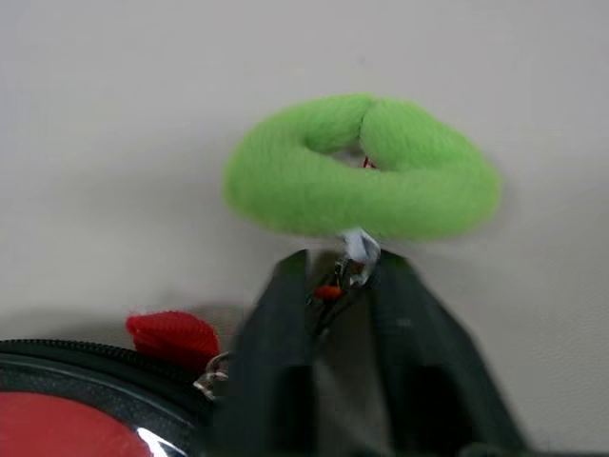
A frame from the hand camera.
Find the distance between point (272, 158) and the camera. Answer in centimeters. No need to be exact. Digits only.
10
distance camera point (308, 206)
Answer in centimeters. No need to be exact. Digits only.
9
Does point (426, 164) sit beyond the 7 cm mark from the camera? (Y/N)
Y
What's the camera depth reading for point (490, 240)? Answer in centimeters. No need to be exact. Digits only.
10
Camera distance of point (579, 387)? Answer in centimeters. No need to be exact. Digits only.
9
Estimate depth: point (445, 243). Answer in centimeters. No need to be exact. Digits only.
10
